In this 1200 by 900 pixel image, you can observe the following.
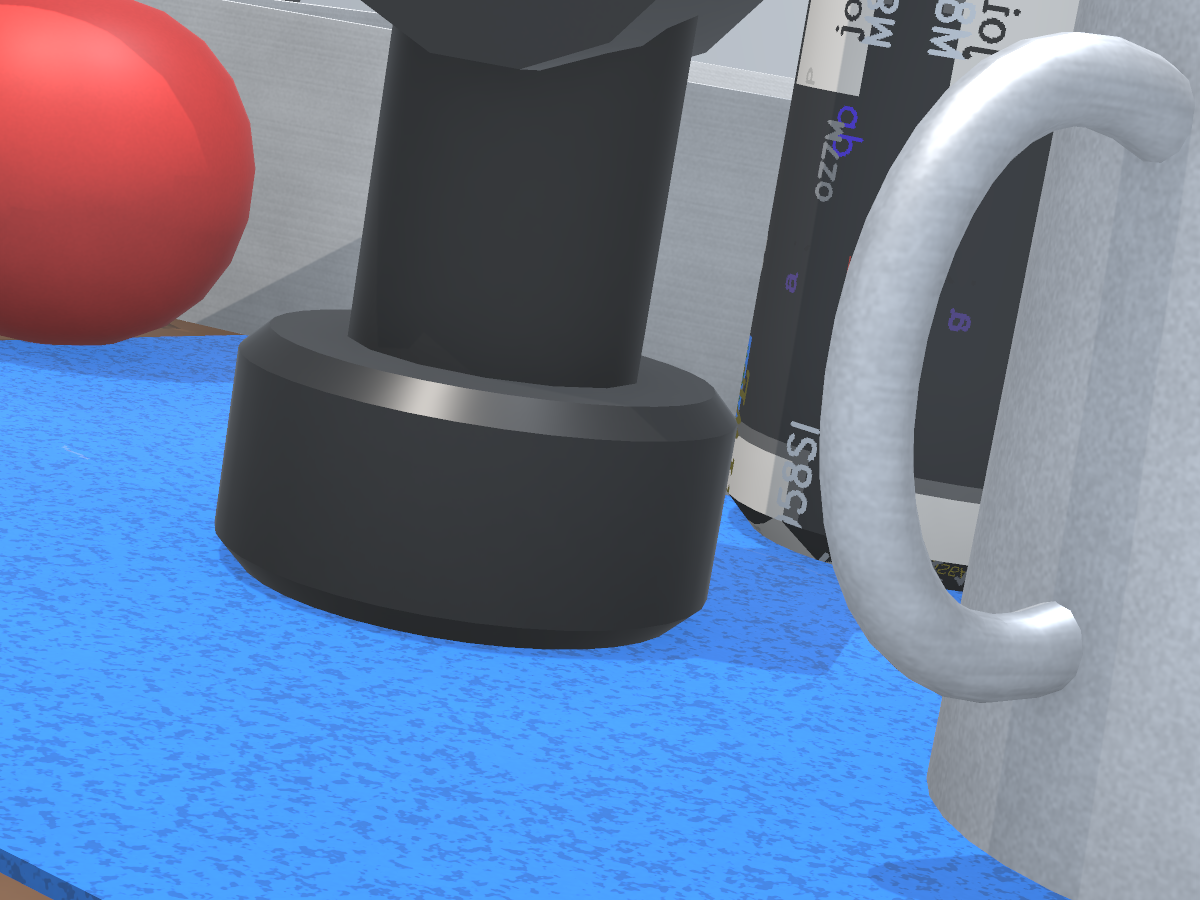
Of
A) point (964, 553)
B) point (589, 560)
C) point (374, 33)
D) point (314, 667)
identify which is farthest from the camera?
point (374, 33)

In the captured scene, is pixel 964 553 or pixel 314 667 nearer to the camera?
pixel 314 667

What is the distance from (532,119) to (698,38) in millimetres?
41

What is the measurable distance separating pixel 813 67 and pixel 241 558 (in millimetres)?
141

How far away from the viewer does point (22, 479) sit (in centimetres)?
37.6

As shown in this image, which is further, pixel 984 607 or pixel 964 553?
pixel 964 553

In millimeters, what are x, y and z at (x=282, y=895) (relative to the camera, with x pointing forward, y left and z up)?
(228, 31, -43)

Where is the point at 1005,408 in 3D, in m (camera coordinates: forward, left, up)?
(0.283, -0.048, 0.005)

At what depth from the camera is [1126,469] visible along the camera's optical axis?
0.257m

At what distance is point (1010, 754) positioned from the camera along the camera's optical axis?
0.889ft

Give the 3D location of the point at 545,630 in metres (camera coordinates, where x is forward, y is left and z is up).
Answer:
(0.324, 0.007, -0.025)

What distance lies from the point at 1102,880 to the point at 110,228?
26.9cm

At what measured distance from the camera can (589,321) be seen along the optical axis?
333mm

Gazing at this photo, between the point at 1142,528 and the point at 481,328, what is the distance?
0.354 feet

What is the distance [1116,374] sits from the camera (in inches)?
10.19

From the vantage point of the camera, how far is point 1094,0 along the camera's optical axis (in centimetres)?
27.1

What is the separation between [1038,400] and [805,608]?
11.1 centimetres

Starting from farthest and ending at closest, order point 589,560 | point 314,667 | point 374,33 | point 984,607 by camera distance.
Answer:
point 374,33 > point 589,560 > point 314,667 > point 984,607

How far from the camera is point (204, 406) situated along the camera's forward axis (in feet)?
1.508

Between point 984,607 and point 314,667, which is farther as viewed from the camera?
point 314,667

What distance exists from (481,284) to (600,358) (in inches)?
0.82

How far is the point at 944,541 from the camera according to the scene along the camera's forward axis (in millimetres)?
399

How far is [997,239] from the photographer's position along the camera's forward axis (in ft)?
1.279
